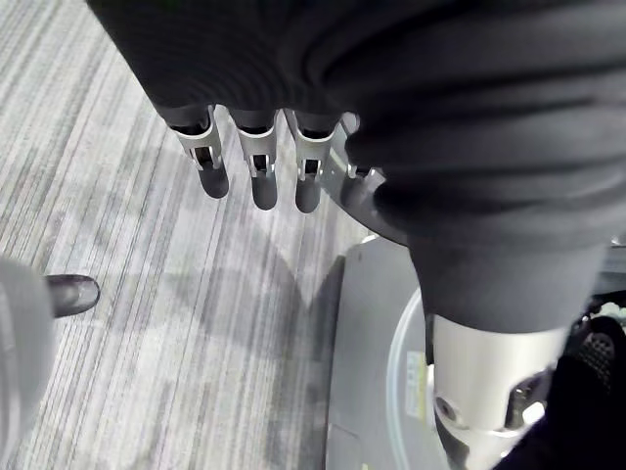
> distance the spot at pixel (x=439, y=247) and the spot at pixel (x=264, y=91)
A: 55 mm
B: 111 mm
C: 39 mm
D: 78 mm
A
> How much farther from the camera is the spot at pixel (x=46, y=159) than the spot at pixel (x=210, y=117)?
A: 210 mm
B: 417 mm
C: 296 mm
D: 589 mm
B
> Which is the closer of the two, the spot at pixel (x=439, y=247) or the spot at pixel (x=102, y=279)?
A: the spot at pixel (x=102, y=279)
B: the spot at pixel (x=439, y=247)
B
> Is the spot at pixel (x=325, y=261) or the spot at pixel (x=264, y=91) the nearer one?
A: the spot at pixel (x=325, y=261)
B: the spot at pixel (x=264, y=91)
B
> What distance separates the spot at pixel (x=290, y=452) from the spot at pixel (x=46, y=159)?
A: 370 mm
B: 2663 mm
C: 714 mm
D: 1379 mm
C
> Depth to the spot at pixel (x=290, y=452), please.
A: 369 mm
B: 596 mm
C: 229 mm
B
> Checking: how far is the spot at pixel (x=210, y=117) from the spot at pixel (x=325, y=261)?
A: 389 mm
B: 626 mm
B
